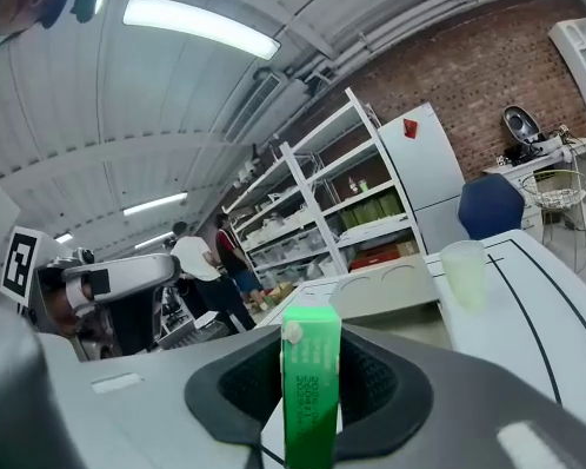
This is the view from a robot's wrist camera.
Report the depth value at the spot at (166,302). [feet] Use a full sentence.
Measured from the camera, the spot at (166,302) is 14 feet away.
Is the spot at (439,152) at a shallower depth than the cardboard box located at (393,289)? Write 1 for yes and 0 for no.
0
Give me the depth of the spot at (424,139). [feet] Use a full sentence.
Relative to the camera, the spot at (424,139) sits at a depth of 4 feet.
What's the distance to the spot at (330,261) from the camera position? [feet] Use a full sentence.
The spot at (330,261) lies at roughly 8 feet from the camera.
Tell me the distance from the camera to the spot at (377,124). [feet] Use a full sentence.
The z-distance from the camera to the spot at (377,124) is 6 feet.
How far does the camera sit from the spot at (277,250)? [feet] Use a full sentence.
From the viewpoint of this photo, the spot at (277,250) is 9 feet away.
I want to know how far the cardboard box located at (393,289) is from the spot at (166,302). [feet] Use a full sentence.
In the real scene, the cardboard box located at (393,289) and the spot at (166,302) are separated by 18 feet, point to point.
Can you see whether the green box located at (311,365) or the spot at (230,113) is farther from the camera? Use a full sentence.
Out of the green box located at (311,365) and the spot at (230,113), the one further from the camera is the spot at (230,113).
